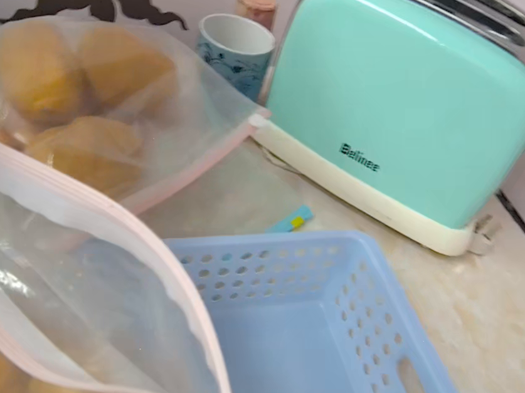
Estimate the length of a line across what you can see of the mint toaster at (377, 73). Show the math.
Physical size ~ 23.7 cm
Edge pixels: (289, 24), (520, 154)
Apparent size = sqrt((520 - 289)**2 + (154 - 24)**2) = 265 px
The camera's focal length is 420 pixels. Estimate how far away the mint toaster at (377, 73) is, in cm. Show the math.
Depth = focal length * physical size / apparent size = 420 * 23.7 / 265 = 37.6 cm
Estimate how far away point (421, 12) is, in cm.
35.2
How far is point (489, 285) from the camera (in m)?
0.448
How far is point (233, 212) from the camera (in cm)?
42.5
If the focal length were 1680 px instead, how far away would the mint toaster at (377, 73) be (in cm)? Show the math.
Depth = focal length * physical size / apparent size = 1680 * 23.7 / 265 = 150.2 cm
